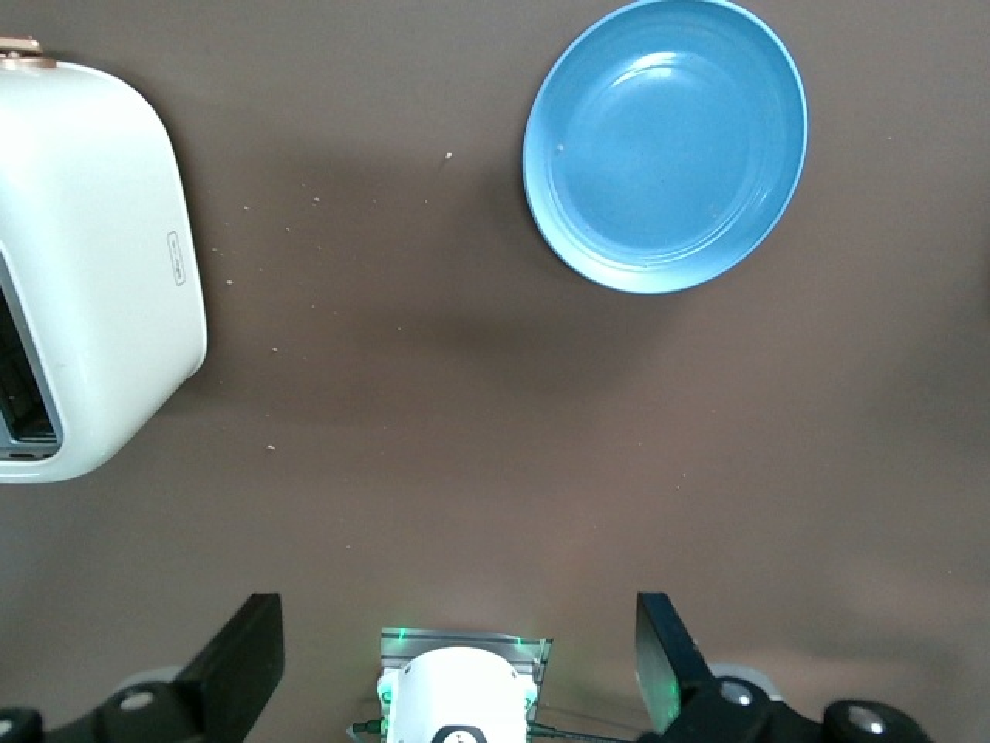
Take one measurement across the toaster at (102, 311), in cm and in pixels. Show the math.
Actual span ~ 24.6 cm
Opposite edges: (102, 71), (102, 462)
Span in the image = 462 - 71 = 391 px
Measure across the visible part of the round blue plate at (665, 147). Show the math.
Actual span ~ 19.5 cm
Opposite edges: (525, 146), (805, 146)
Span in the image = 805 - 525 = 280 px
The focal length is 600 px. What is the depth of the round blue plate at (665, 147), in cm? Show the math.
Depth = focal length * actual span / span in the image = 600 * 19.5 / 280 = 41.8 cm
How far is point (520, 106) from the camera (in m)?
0.419
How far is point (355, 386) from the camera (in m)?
0.521
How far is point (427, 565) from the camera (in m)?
0.627
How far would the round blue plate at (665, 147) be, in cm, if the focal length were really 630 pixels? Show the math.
Depth = focal length * actual span / span in the image = 630 * 19.5 / 280 = 43.9 cm
